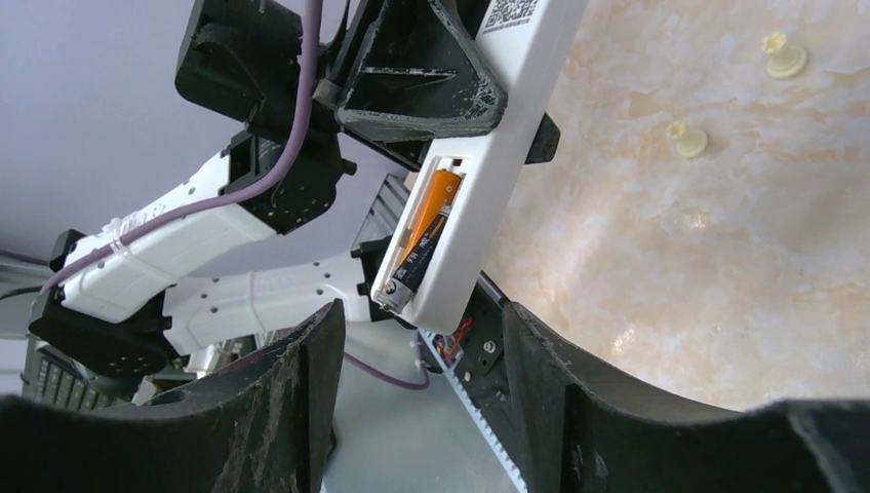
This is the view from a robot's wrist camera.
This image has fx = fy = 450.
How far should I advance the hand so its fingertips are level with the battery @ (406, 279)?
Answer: 1 centimeter or so.
